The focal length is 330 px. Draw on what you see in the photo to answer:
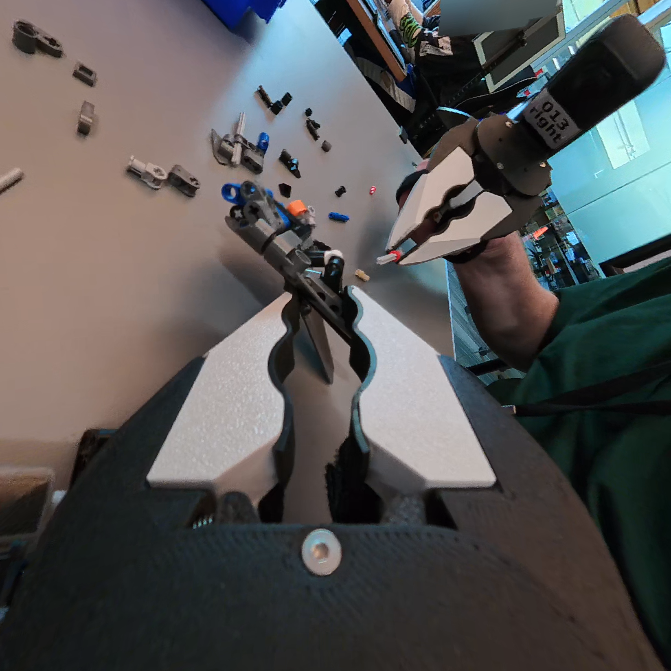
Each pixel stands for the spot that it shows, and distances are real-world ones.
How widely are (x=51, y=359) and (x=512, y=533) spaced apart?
0.437 ft

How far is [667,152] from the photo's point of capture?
10.252ft

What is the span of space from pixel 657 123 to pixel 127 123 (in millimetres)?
4788

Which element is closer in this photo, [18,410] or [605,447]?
[18,410]

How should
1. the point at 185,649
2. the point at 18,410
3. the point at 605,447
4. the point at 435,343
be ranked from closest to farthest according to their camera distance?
the point at 185,649, the point at 18,410, the point at 605,447, the point at 435,343

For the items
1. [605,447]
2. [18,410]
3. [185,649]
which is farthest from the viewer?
[605,447]

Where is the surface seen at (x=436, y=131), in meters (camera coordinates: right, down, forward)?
(0.514, -1.058, 1.675)

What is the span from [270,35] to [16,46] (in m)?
0.271

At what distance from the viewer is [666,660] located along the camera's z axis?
19.2 centimetres

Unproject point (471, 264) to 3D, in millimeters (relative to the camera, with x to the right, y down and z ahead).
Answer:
(149, -80, 368)

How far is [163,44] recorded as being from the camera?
196mm

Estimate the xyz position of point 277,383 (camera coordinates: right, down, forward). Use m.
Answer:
(-0.017, 0.013, 0.094)

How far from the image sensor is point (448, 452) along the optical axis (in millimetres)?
70

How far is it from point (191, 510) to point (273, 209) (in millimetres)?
104

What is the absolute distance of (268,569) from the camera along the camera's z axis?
0.158 feet

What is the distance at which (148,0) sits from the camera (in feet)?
0.656

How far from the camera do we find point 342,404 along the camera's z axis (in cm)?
20.0

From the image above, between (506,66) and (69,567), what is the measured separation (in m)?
1.931

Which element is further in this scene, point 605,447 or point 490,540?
point 605,447

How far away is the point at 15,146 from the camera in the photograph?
11.6 cm

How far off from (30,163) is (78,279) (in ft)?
0.163

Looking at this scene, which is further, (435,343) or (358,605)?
(435,343)

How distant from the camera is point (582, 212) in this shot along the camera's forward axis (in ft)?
11.616
